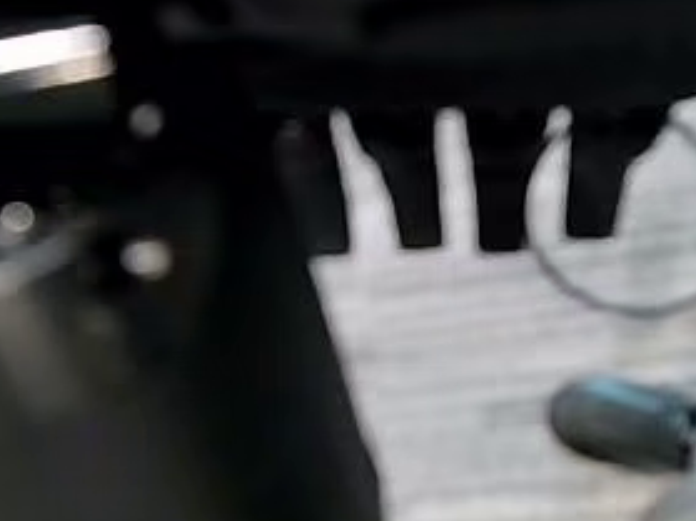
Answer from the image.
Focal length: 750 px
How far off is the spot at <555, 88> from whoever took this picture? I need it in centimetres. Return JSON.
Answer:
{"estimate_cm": 6.9}
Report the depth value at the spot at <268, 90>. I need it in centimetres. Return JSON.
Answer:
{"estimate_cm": 6.9}
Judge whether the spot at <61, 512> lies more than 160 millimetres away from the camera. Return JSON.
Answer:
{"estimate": false}
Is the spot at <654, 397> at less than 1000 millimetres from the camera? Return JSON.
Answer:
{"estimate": true}
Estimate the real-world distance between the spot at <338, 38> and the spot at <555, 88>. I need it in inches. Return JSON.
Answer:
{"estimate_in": 0.8}
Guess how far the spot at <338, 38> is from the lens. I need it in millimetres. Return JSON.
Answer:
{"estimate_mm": 63}
